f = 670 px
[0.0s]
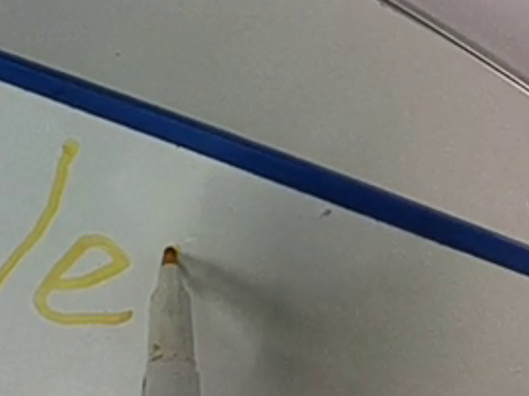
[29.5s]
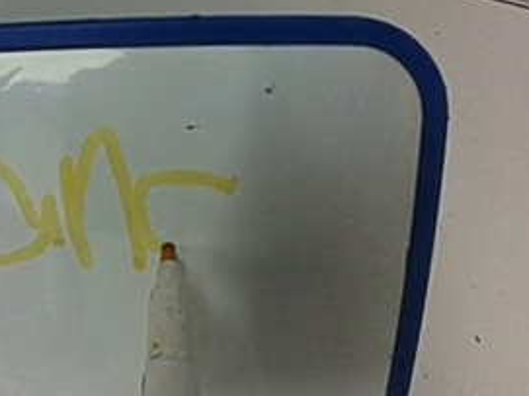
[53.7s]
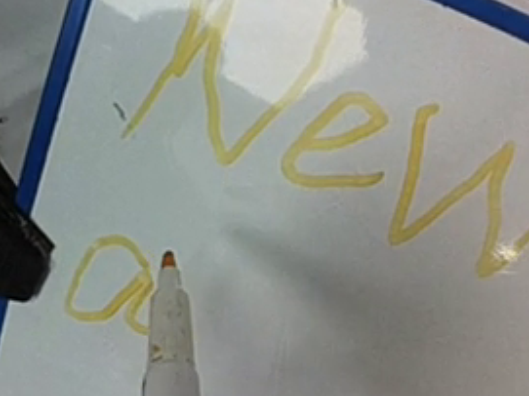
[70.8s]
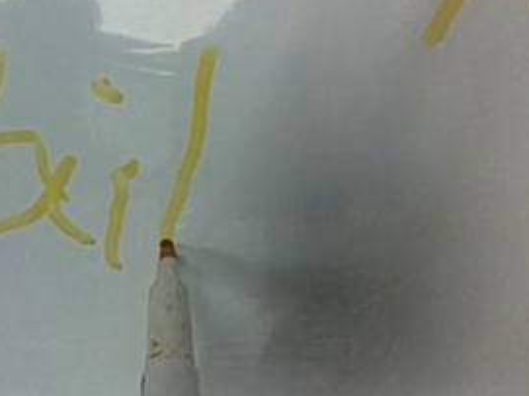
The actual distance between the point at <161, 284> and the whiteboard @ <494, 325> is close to 7 cm.
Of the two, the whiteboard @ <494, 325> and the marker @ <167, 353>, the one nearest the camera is the marker.
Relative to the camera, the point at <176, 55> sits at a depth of 12 cm.
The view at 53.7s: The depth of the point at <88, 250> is 17 cm.
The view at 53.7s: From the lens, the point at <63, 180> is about 17 cm away.
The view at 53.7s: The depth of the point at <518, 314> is 16 cm.
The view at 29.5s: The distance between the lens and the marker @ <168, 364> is 10 cm.
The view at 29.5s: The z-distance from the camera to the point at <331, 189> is 14 cm.
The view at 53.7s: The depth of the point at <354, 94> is 15 cm.
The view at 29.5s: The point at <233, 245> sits 14 cm from the camera.
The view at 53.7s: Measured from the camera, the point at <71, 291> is 18 cm away.
